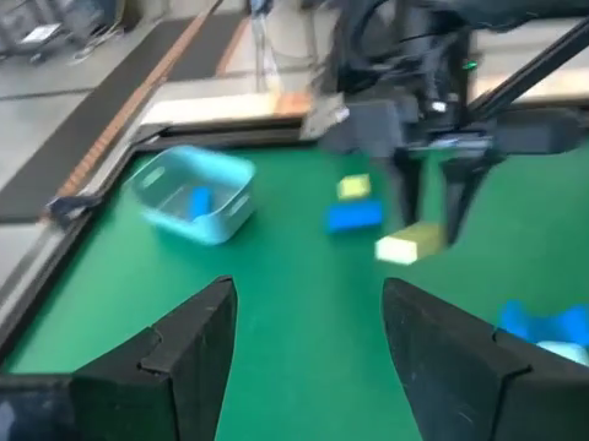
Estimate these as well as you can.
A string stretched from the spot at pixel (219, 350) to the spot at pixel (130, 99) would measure 3.31 m.
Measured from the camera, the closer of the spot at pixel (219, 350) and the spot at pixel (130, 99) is the spot at pixel (219, 350).
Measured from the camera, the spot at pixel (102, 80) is 3.38 m away.
